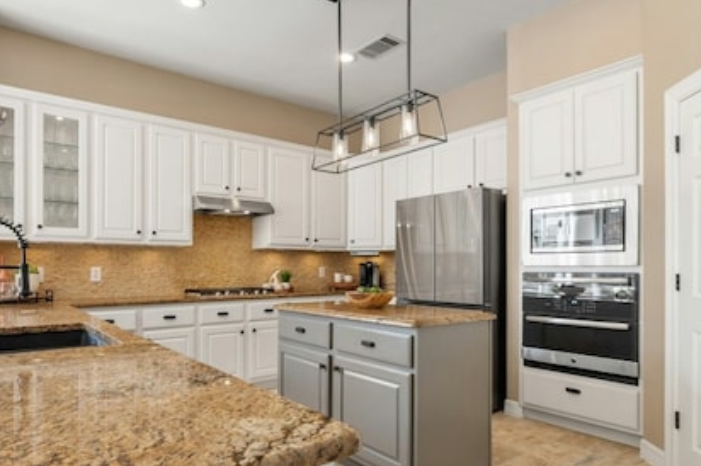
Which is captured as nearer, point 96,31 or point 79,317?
point 79,317

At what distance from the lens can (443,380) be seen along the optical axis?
7.50 ft

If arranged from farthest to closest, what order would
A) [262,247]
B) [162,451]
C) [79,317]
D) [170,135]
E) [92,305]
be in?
[262,247] → [170,135] → [92,305] → [79,317] → [162,451]

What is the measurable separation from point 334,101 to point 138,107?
2061 millimetres

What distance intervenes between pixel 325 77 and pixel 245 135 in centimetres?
94

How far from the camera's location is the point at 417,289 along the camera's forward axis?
4119mm

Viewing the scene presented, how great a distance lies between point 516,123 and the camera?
3.73 m

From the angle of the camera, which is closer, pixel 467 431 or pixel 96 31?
pixel 467 431

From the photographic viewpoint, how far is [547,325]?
3363 millimetres

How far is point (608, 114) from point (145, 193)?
347 centimetres

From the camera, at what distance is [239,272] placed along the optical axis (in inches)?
189

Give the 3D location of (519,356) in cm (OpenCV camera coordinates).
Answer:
(126, 94, 355)

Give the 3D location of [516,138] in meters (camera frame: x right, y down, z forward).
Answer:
(1.24, -0.69, 3.72)

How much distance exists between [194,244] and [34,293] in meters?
1.46

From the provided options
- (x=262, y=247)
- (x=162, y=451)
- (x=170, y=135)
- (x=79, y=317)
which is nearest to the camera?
(x=162, y=451)

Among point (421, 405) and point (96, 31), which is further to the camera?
point (96, 31)

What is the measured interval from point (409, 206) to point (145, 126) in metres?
2.36

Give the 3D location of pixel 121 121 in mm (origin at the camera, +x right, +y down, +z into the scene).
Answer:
(-1877, -896, 3842)

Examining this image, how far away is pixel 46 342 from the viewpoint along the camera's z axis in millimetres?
1897

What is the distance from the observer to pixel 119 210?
148 inches

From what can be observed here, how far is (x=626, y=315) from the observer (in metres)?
2.98

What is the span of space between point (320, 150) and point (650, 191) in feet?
10.7

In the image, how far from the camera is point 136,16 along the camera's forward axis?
11.4ft
